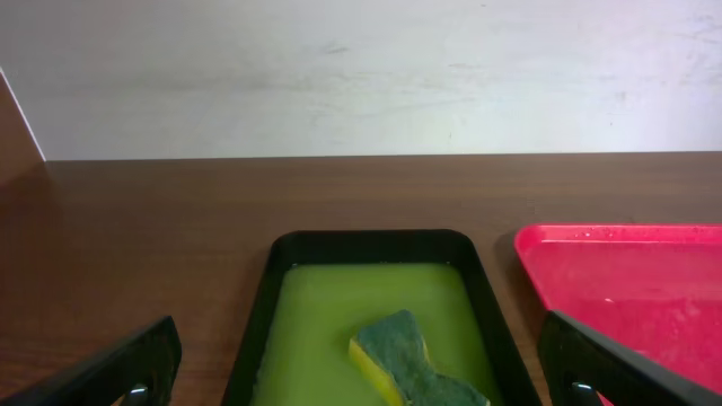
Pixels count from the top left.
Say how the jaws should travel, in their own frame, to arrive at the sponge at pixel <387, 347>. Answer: 0.019 m to the right, 0.133 m down and 0.116 m forward
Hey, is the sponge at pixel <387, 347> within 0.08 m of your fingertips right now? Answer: no
